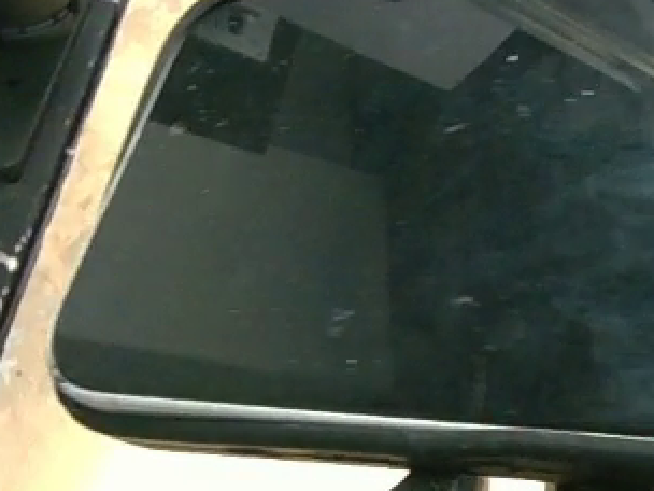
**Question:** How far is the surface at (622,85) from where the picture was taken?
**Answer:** 4.4 in

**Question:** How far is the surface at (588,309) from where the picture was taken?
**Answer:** 3.9 in

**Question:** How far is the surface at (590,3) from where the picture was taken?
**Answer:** 4.7 in

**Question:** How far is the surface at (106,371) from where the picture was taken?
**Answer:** 4.8 in

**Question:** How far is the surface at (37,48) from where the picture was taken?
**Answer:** 18.1 in

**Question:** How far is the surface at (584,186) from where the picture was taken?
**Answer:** 4.2 in

